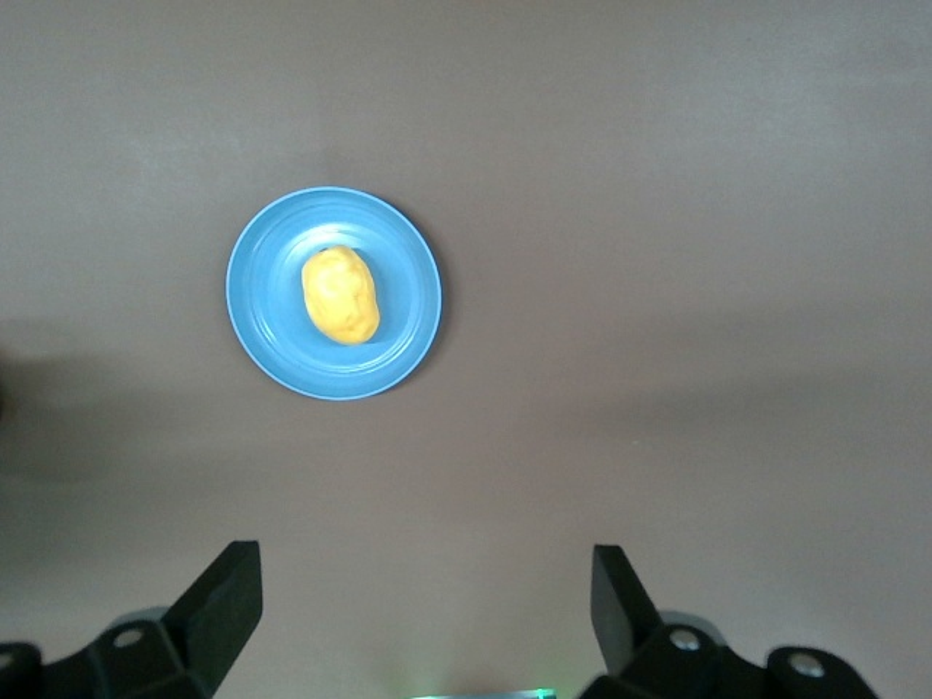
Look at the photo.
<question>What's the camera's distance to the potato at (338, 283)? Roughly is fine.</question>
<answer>The camera is 49 cm from the potato at (338, 283).</answer>
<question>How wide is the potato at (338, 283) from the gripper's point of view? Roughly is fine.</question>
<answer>6 cm wide.</answer>
